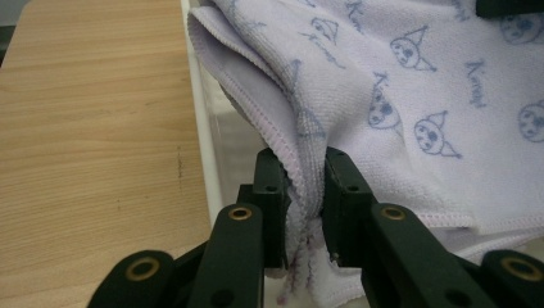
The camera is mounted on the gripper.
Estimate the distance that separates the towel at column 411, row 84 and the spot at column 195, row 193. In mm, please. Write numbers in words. one hundred fifty-eight millimetres
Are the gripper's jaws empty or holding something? The jaws are closed on a bunched fold of patterned cloth.
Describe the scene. A black two-jawed gripper is pinching a pale lavender cloth printed with blue cartoon faces and lettering. The cloth drapes over the edge of a white tray or surface. To the left is a light wood-grain surface.
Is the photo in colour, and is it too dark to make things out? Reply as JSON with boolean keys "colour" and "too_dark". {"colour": true, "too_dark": false}
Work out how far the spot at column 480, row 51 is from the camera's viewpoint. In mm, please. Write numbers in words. one hundred sixty-four millimetres
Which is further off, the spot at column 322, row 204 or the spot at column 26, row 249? the spot at column 26, row 249
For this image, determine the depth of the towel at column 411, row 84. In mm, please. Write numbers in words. one hundred sixty-three millimetres
